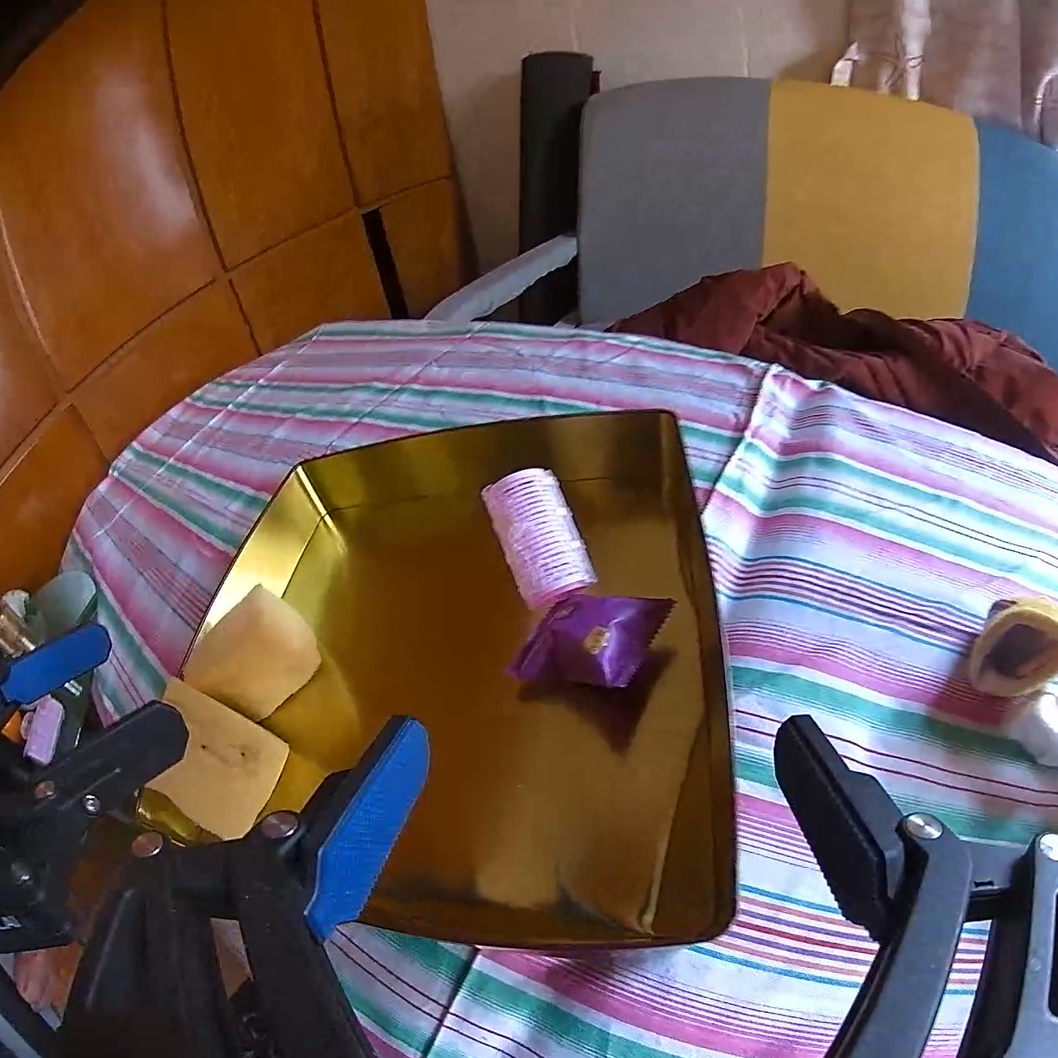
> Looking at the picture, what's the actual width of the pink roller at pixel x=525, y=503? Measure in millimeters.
About 37 millimeters.
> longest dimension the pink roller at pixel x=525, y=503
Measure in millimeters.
About 66 millimeters.
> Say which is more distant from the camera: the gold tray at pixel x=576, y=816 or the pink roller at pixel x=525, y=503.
The pink roller.
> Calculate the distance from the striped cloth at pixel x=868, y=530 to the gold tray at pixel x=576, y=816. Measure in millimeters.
About 241 millimeters.
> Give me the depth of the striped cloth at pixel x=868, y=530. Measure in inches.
About 11.6 inches.
